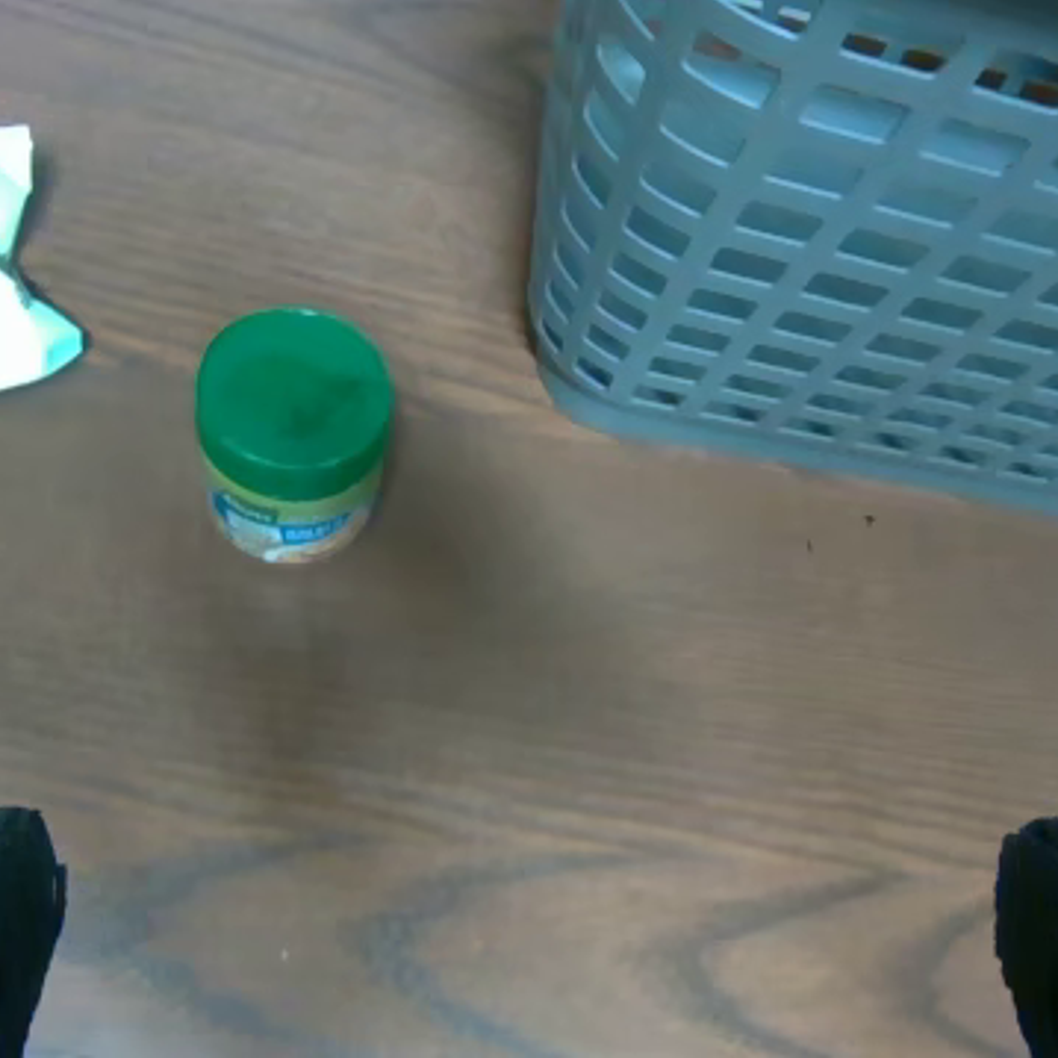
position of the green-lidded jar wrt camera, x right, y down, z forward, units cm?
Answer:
[-8.1, -5.2, 32.6]
